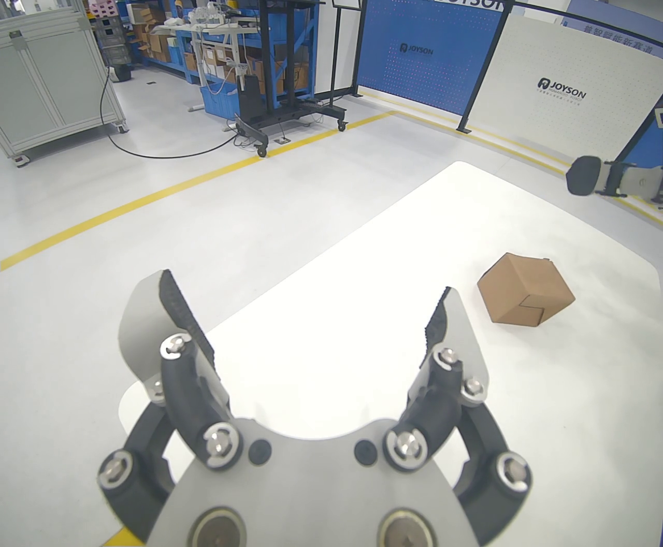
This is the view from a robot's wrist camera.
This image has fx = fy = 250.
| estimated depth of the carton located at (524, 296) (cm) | 33.6 |
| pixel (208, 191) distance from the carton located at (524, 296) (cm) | 172.3 |
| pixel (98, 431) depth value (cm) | 73.7 |
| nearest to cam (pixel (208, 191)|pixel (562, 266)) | pixel (562, 266) |
